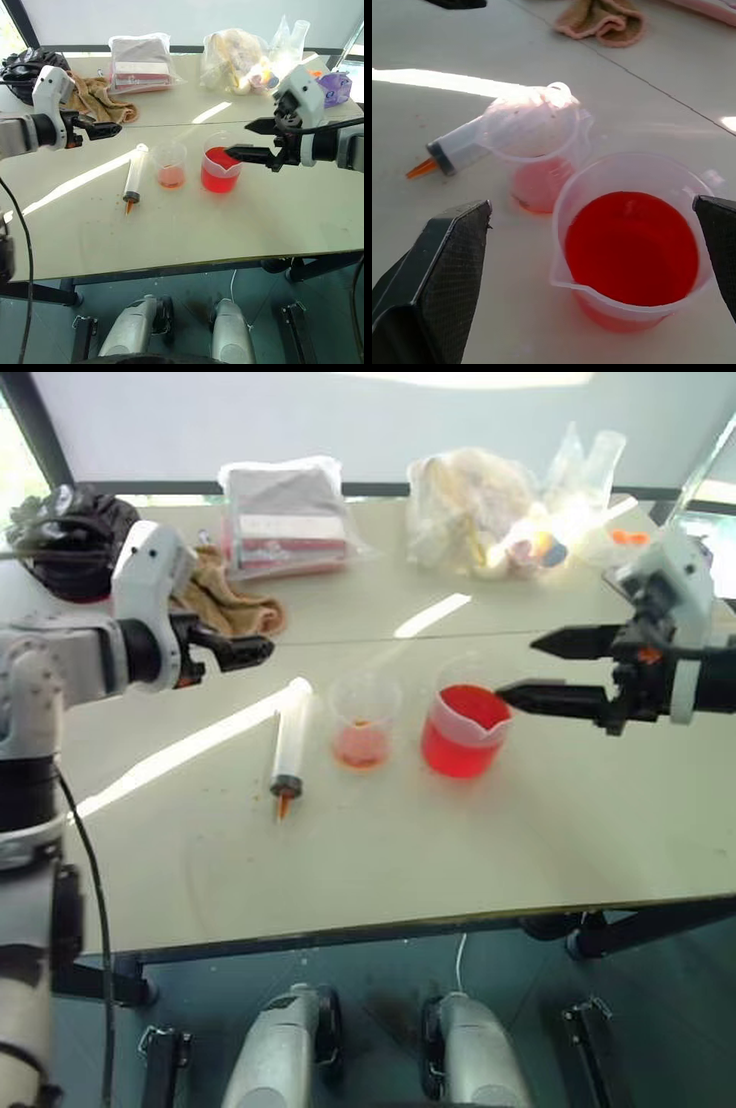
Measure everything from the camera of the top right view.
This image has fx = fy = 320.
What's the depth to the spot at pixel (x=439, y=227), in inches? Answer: It's 2.9 in away.
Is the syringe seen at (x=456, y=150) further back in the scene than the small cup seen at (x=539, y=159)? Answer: yes
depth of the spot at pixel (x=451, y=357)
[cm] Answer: Maybe 6.7 cm.
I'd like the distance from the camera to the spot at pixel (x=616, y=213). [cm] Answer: 21.9 cm.
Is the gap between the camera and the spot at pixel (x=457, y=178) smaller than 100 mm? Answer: no
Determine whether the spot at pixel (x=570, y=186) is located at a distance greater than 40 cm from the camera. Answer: no
